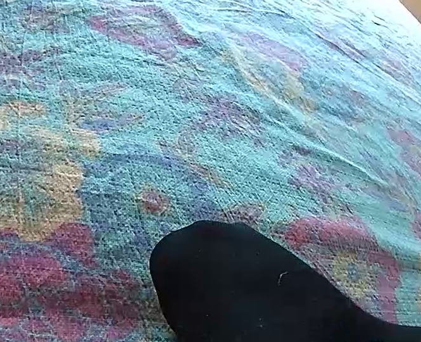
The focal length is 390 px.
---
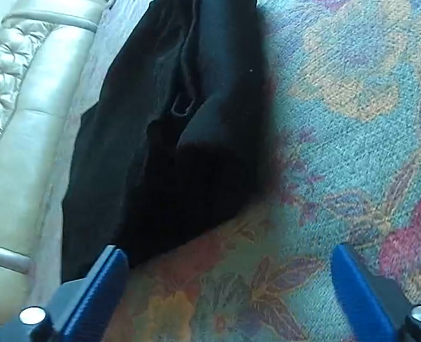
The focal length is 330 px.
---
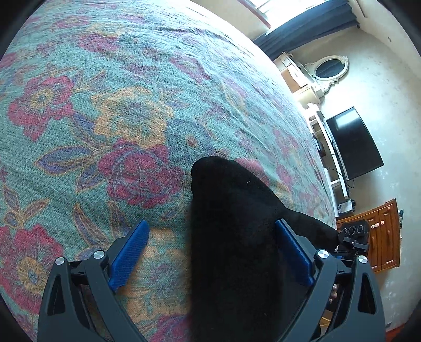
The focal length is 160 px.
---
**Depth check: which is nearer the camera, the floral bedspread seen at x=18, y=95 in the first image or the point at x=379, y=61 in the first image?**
The floral bedspread seen at x=18, y=95 in the first image

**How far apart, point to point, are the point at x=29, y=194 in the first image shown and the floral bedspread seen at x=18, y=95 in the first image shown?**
6.2 centimeters

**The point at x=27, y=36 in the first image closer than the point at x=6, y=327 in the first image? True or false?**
False

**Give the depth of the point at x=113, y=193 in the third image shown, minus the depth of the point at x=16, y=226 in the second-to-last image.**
-103.6 centimeters

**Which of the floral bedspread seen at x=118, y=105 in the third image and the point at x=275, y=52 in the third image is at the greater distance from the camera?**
The point at x=275, y=52 in the third image

